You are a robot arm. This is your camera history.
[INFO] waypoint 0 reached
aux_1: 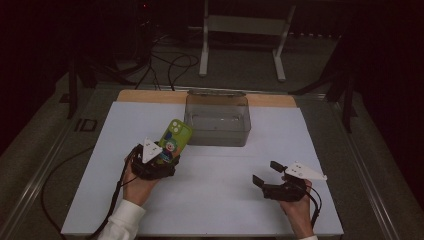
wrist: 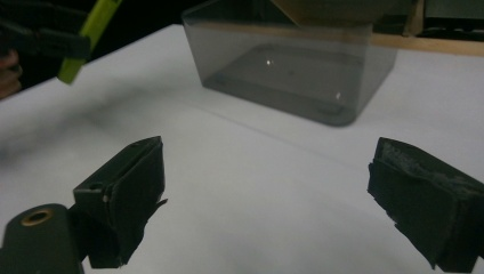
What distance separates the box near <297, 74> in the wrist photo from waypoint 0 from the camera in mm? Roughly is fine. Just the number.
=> 241
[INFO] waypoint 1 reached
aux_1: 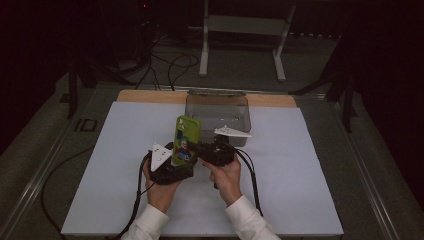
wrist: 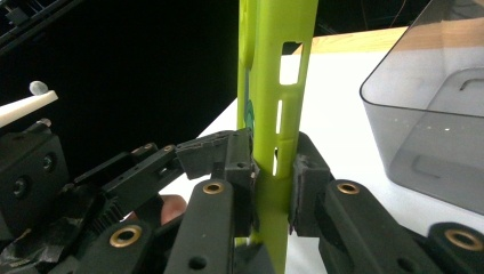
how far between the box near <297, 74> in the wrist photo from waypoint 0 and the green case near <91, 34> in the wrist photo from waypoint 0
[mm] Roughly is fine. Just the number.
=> 209
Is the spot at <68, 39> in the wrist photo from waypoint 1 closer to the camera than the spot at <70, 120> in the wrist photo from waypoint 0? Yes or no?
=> No.
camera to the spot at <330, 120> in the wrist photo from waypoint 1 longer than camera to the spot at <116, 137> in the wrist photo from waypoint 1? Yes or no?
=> No.
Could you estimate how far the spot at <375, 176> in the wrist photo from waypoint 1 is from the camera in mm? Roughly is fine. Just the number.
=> 235
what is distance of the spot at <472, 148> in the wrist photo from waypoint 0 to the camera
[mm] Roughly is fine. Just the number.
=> 205
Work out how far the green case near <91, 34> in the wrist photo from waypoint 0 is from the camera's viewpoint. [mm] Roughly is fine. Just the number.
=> 247
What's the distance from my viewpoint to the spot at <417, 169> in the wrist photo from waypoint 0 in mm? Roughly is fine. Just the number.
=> 71
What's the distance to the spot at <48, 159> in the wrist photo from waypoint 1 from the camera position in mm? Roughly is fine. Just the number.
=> 120
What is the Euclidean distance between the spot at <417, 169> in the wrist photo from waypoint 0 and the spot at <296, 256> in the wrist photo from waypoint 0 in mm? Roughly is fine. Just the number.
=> 119
